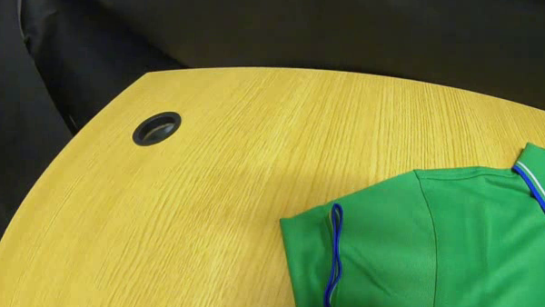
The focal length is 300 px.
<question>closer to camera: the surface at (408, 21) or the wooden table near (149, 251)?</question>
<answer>the wooden table near (149, 251)</answer>
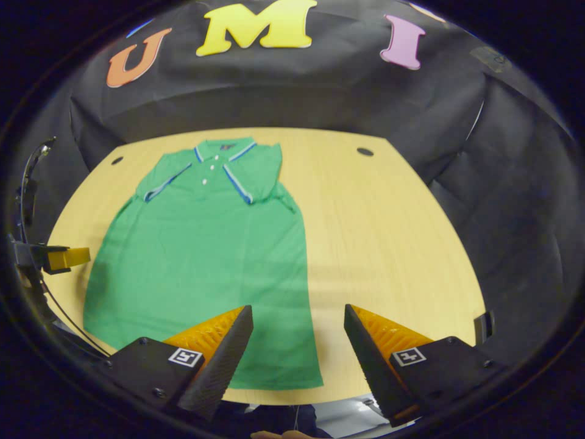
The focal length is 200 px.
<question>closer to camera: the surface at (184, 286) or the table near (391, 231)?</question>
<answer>the surface at (184, 286)</answer>
